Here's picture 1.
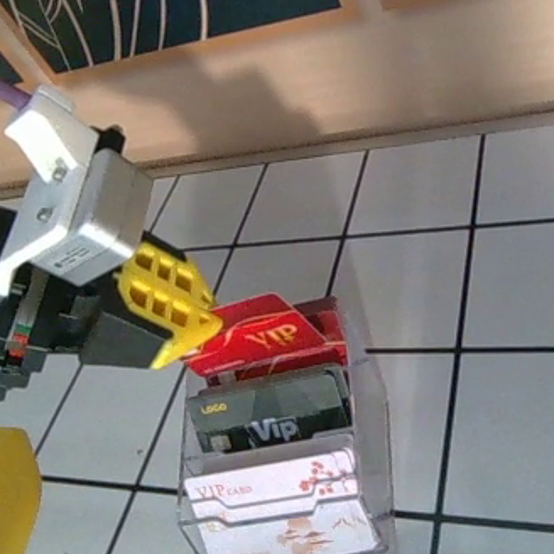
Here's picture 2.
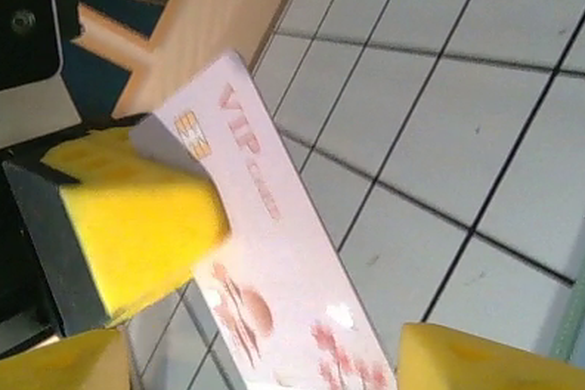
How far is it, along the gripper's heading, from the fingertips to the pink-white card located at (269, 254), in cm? 4.2 cm
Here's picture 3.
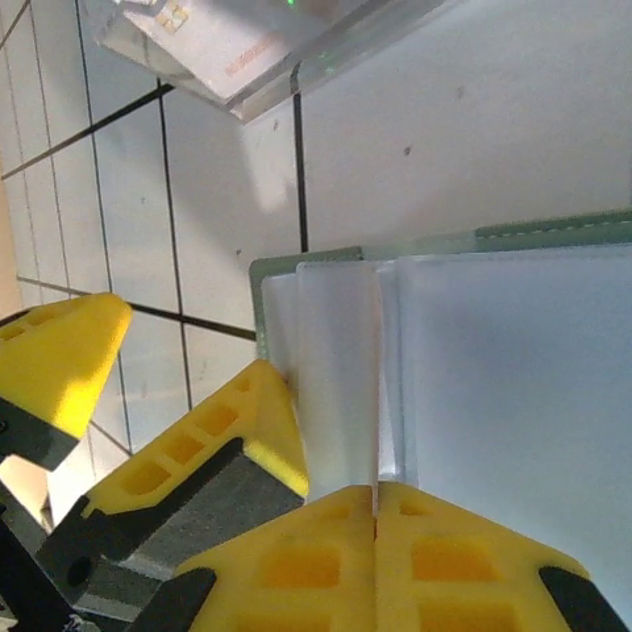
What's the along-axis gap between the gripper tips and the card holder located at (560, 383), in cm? 1.4 cm
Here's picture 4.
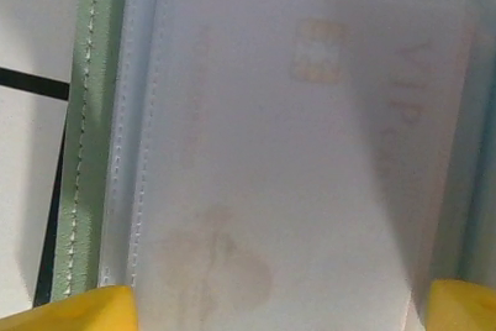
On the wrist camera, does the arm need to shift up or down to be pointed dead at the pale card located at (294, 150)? up
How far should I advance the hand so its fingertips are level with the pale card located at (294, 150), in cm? 0.9 cm
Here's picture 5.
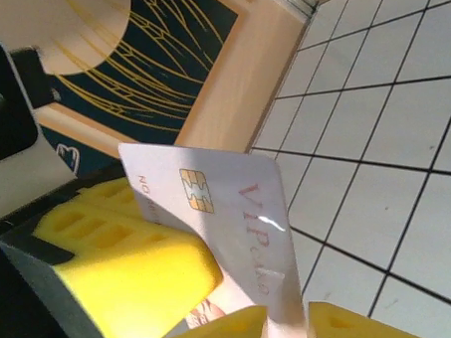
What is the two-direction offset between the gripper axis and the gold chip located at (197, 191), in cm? 2.1 cm to the left, 2.7 cm up
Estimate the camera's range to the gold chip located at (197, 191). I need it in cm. 9.5 cm
